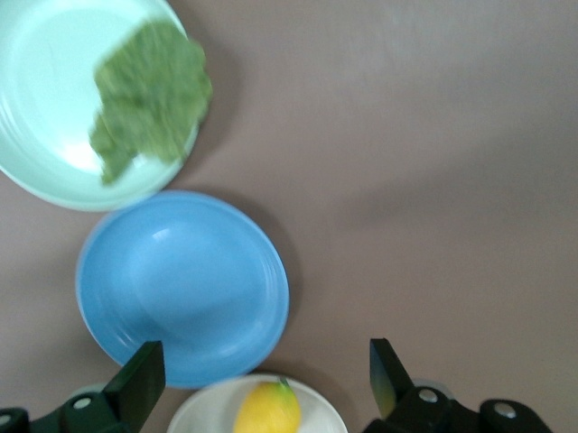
> Scanning this image left to right, as in English, would you reach the lettuce before or after the centre?
before
> Suppose a fan blew on the lettuce from the side that faces the centre of the picture. Which way would it get pushed, left or right?
left
> If you crop this photo a little at a time from the bottom edge, which of the lemon or the lettuce gets cut off first?
the lemon
